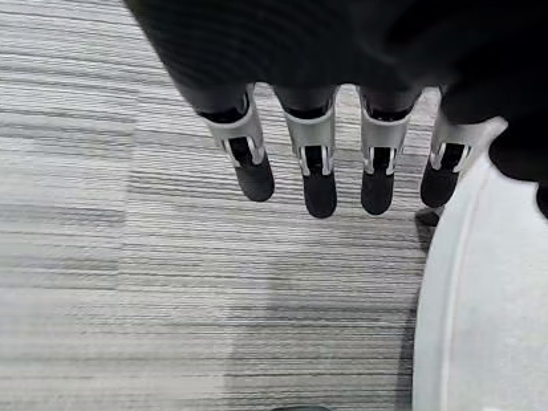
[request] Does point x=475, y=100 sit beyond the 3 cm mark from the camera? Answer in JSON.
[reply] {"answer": true}
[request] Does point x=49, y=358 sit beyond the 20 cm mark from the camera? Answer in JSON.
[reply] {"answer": true}
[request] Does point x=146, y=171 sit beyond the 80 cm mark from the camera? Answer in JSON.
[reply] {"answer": false}
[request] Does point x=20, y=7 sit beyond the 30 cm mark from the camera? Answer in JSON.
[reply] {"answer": true}
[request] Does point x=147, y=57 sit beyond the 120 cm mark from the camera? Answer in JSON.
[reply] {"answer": false}
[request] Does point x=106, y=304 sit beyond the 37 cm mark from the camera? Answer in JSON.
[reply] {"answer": true}
